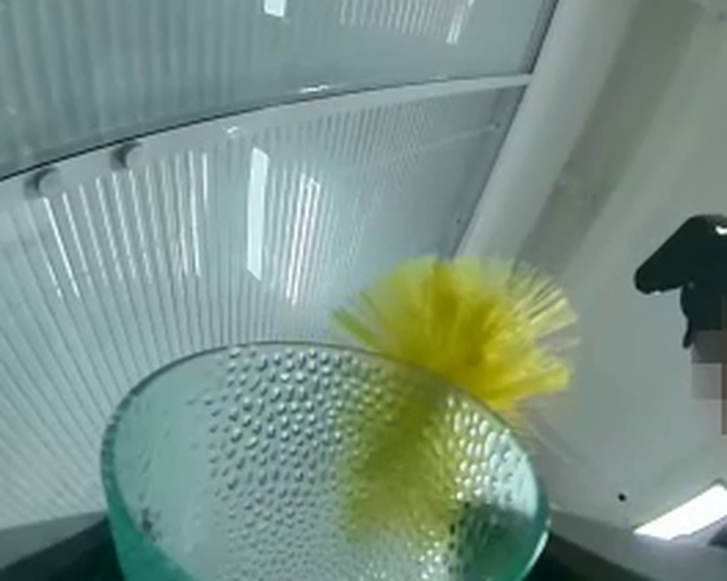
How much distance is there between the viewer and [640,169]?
6.347 feet

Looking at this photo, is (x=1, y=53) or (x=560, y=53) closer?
(x=1, y=53)

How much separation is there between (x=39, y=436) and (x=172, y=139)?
0.524 metres

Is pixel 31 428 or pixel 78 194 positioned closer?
pixel 78 194

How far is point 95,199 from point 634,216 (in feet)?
7.890

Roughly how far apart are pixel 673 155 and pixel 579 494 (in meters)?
2.440

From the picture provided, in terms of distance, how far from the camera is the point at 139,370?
64.3 centimetres

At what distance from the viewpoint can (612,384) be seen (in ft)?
7.950

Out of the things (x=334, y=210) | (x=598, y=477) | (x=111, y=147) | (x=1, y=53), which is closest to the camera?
(x=1, y=53)

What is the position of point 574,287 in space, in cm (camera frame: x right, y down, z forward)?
(128.2, -2.5, 241.7)

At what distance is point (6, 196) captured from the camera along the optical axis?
316mm

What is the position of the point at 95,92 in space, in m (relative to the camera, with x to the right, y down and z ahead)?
(-0.272, -0.210, 0.354)

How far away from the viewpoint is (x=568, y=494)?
2902mm

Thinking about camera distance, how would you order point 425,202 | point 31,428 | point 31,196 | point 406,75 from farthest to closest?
1. point 425,202
2. point 406,75
3. point 31,428
4. point 31,196

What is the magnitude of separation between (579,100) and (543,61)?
815mm

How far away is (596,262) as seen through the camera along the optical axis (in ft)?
7.421

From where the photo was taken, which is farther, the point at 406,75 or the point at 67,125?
the point at 406,75

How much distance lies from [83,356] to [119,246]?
192mm

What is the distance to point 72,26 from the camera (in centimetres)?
29.8

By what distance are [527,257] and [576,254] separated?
0.339m

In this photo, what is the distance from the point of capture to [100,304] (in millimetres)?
508

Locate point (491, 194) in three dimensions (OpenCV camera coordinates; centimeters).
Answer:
(47.1, -35.4, 149.1)

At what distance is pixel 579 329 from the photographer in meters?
2.475
